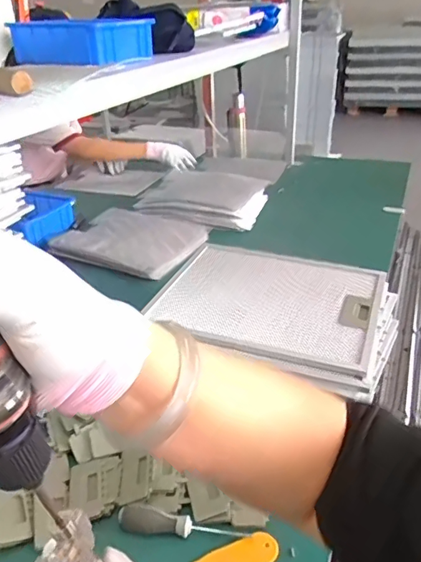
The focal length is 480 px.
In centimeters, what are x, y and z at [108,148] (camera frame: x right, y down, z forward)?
(-36.5, -47.4, 171.7)

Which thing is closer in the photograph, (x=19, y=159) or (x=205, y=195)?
(x=19, y=159)

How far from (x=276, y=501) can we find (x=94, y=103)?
184.9 centimetres

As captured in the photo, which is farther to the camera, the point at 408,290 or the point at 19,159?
the point at 408,290

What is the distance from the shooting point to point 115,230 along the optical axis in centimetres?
130.1

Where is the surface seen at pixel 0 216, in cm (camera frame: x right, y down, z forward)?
(-49.2, -15.2, 112.4)

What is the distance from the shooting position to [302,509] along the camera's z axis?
325mm

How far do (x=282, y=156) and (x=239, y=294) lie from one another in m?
1.16

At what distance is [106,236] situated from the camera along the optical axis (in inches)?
50.13

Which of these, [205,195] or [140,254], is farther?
[205,195]

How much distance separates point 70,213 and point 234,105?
0.80 meters

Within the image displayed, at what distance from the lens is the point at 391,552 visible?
0.30m

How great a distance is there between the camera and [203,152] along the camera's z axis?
1.93 meters

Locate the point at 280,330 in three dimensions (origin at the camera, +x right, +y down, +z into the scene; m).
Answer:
(0.126, 0.089, 0.867)

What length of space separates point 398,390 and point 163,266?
1.902 feet

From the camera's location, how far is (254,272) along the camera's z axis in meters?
0.88

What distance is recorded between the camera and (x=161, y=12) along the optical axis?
0.99 metres

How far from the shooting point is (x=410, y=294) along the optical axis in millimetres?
1290

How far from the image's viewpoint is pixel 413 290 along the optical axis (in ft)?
4.27

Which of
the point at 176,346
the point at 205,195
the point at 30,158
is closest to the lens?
the point at 176,346

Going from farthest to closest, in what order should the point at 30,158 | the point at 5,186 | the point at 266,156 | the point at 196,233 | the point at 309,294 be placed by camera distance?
the point at 266,156, the point at 30,158, the point at 196,233, the point at 5,186, the point at 309,294

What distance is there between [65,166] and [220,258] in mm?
1058
